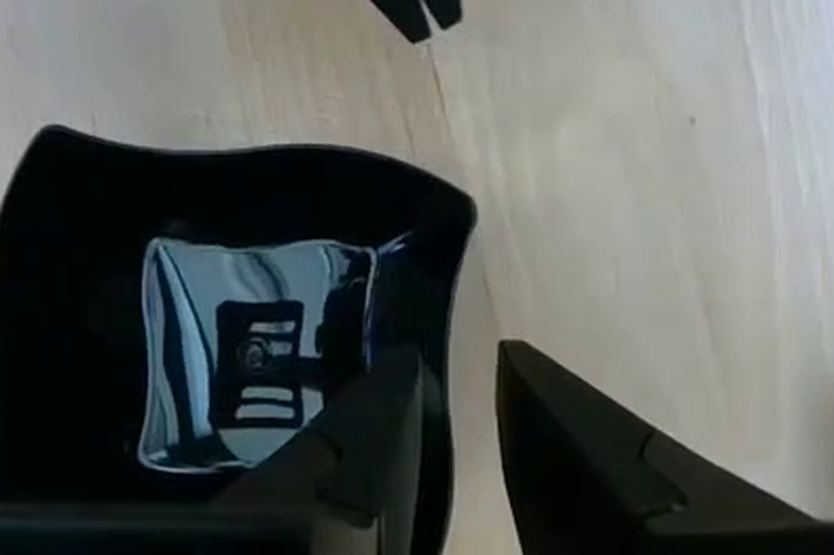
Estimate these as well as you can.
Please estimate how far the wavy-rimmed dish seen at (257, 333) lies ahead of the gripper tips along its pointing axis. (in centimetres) 4.0 centimetres along the approach axis.
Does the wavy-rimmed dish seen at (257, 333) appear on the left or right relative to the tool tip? Left, I think.
